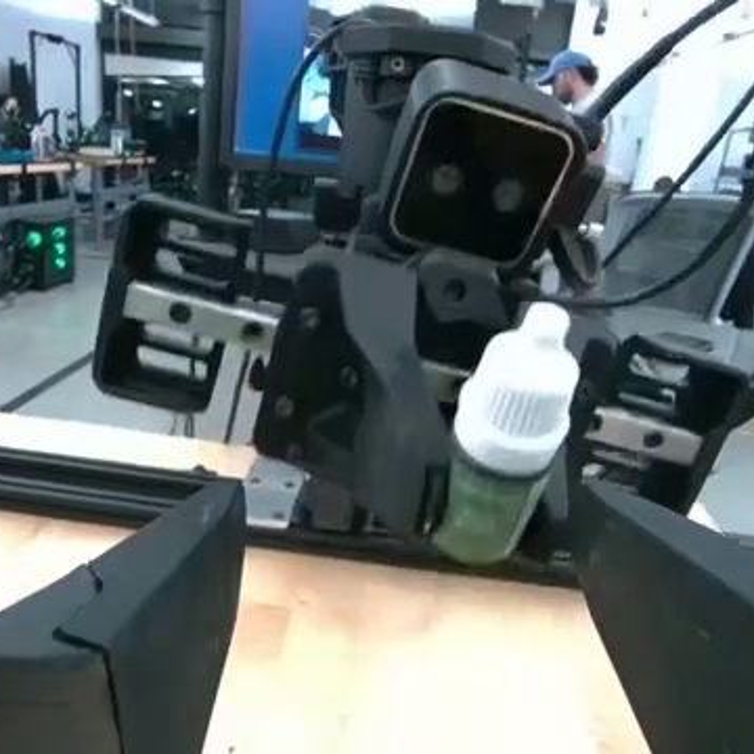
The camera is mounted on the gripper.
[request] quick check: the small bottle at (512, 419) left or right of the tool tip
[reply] My answer: right.
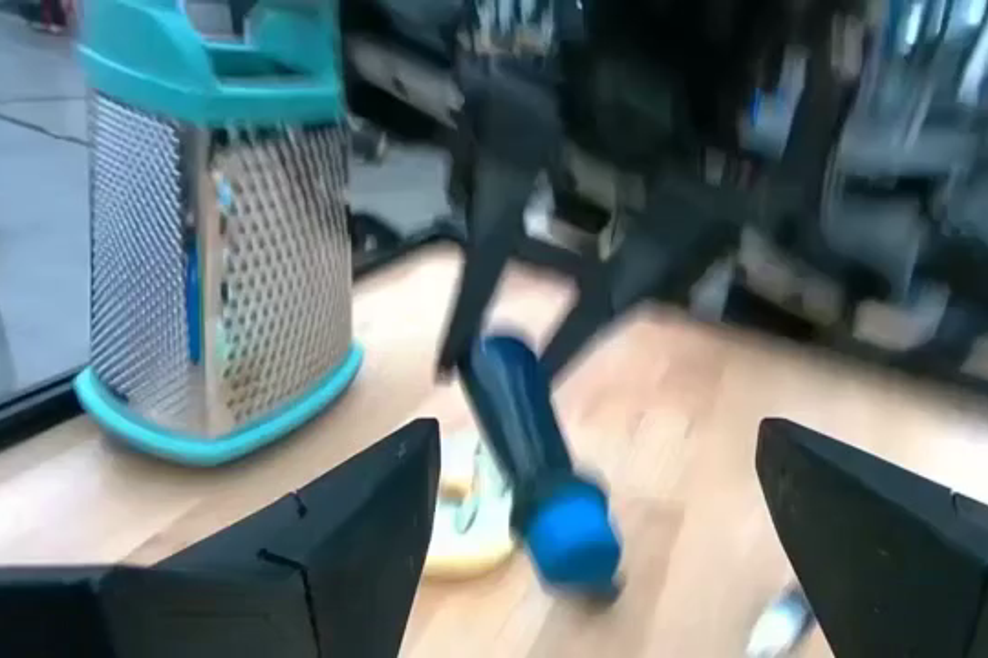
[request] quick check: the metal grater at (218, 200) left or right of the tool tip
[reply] My answer: left.
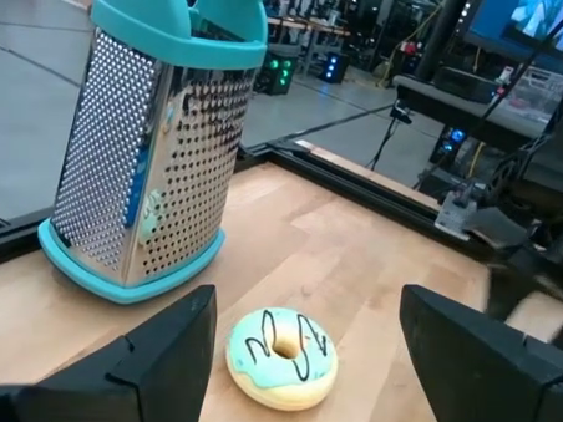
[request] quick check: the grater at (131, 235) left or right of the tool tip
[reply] My answer: left.
